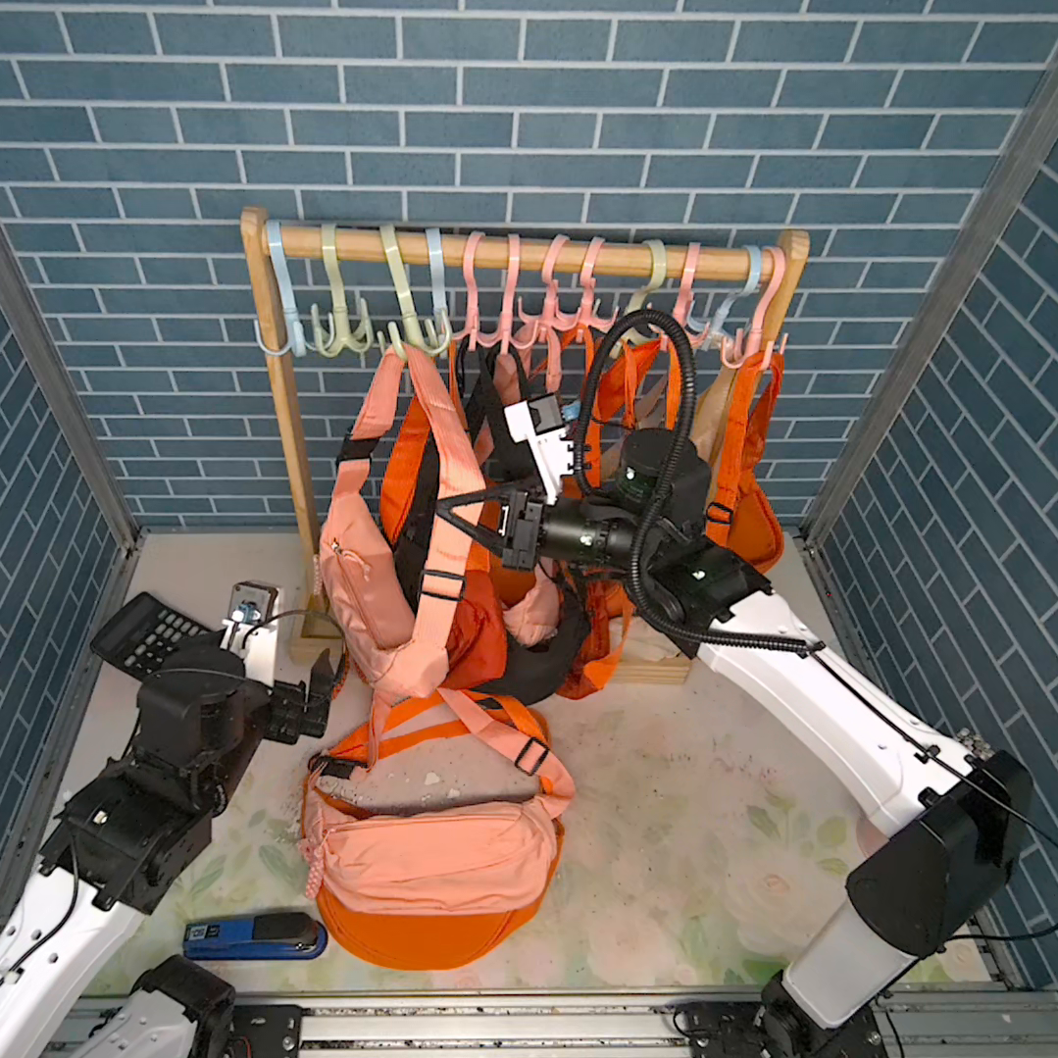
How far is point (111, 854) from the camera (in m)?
0.462
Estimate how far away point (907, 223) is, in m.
0.881
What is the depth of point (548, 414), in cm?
60.2
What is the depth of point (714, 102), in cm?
78.1
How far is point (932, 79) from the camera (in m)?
0.769
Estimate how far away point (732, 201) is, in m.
0.860
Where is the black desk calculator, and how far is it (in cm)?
(149, 636), 106.2 cm
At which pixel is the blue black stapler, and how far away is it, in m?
(203, 935), 0.788 m
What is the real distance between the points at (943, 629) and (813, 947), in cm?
55.6
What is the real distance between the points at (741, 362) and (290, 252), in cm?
46.6
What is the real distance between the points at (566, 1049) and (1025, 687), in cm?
65.8
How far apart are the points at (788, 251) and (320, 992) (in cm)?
89.2
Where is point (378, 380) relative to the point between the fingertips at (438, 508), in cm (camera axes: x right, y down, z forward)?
-6.1, -13.7, 6.5
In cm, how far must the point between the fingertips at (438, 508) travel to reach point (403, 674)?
18.6
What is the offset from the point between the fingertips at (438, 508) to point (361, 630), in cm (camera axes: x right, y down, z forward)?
-8.7, 11.9, 13.2
